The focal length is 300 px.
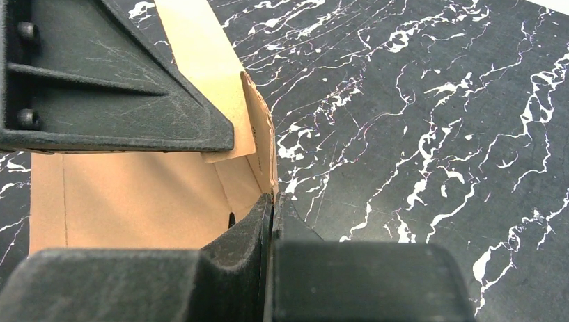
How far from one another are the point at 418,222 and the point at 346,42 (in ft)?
0.757

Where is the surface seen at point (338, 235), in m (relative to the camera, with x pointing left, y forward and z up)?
(-0.044, 0.241, -0.060)

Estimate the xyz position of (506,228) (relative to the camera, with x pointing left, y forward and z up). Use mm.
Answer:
(-179, 237, -54)

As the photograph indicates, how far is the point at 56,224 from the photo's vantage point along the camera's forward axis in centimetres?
25.5

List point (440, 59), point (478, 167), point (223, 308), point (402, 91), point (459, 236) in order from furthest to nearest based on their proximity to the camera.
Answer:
point (440, 59), point (402, 91), point (478, 167), point (459, 236), point (223, 308)

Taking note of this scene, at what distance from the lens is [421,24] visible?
0.374 meters

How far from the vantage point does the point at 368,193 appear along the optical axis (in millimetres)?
259

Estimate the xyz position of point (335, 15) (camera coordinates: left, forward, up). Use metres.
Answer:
(-0.066, 0.391, 0.189)

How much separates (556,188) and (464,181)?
0.077m

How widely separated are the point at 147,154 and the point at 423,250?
289mm

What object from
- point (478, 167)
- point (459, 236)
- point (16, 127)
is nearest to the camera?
point (16, 127)

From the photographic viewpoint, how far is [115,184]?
0.886 feet

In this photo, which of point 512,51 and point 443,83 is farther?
point 512,51

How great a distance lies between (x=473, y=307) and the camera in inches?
8.23

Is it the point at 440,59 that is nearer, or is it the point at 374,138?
the point at 374,138

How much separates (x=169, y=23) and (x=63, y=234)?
0.201 m

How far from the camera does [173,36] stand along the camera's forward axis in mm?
157

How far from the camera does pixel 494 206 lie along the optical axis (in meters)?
0.247

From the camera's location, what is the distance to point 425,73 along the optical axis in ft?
1.084

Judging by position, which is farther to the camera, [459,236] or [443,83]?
[443,83]

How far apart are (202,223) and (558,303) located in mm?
270

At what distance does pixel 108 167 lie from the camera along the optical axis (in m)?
0.278

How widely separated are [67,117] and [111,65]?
25 mm
